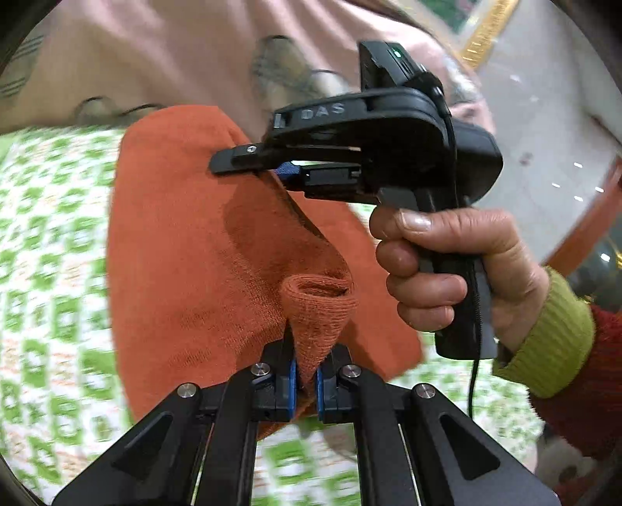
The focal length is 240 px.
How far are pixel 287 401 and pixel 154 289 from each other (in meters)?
0.106

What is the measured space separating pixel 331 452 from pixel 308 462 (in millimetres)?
26

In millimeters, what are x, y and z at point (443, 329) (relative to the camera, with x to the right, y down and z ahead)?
(70, 35, 106)

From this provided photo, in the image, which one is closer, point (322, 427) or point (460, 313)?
point (460, 313)

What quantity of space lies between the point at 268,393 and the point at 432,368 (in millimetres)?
304

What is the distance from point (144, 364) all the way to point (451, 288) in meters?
0.163

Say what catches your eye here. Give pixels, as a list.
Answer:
- green-checked sheet [51,249]

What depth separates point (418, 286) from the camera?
0.340 feet

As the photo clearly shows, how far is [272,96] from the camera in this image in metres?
0.300

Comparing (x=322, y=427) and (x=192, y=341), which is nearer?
(x=192, y=341)

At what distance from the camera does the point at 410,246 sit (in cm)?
10.3

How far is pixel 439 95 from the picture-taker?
81 millimetres

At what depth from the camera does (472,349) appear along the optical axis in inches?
3.73

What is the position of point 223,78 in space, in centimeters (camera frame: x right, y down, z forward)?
(-11.6, -25.6, 25.1)

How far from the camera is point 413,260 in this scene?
0.337ft

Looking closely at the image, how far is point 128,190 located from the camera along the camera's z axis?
14.2cm

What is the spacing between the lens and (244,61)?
0.775ft

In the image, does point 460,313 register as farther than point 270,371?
Yes
